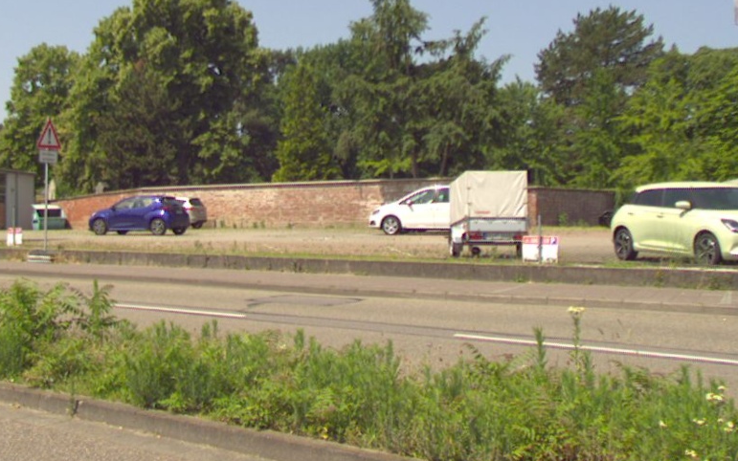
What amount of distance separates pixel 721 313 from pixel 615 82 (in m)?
72.8

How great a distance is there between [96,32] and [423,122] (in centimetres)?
3929

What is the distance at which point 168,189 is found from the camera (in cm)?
5294

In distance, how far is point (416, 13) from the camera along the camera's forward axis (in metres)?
43.9

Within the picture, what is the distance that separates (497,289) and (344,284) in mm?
2711

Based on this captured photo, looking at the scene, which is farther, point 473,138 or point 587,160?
point 587,160

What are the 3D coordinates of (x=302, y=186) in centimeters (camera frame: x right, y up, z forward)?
(-394, 253, 5616)

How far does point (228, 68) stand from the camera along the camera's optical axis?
6130 cm

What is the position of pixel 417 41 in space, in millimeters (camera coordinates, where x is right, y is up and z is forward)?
(2140, 8455, 44528)

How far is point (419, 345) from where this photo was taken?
1029 centimetres

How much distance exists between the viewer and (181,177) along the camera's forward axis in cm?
5455

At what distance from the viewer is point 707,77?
82.5 meters

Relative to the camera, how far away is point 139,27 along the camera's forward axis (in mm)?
59576

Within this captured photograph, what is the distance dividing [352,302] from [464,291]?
6.39ft

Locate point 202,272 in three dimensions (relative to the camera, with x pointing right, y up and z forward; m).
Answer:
(-3.63, -0.88, 20.46)

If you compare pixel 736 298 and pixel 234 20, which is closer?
pixel 736 298

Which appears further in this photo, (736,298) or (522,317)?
(736,298)

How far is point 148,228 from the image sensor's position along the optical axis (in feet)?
113

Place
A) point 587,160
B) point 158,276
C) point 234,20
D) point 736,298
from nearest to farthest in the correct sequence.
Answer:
point 736,298
point 158,276
point 234,20
point 587,160

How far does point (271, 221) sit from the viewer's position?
4624 centimetres

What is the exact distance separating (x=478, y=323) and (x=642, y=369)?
3.44 meters

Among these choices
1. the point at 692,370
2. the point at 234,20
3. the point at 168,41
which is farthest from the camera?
the point at 234,20

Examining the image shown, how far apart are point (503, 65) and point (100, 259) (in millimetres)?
25489
